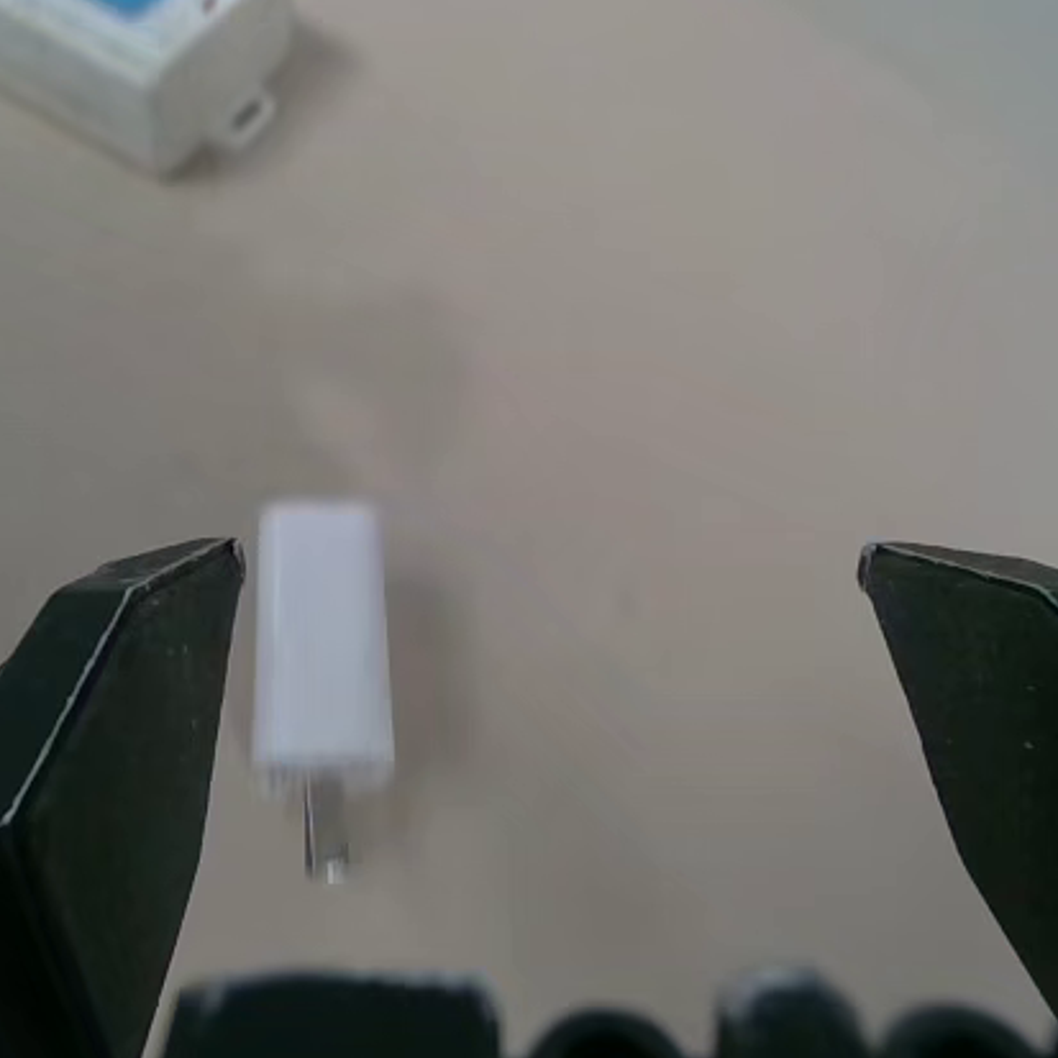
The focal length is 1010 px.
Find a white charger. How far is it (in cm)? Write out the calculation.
Pixel: (324, 736)
Endpoints: (257, 691), (388, 691)
Span in the image = 388 − 257 = 131 px
Real span ≈ 2.1 cm
Depth = focal length × real span ÷ span in the image = 1010 × 2.1 ÷ 131 = 16.2 cm
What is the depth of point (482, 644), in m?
0.204
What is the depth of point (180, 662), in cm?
8.3
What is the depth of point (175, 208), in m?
0.243
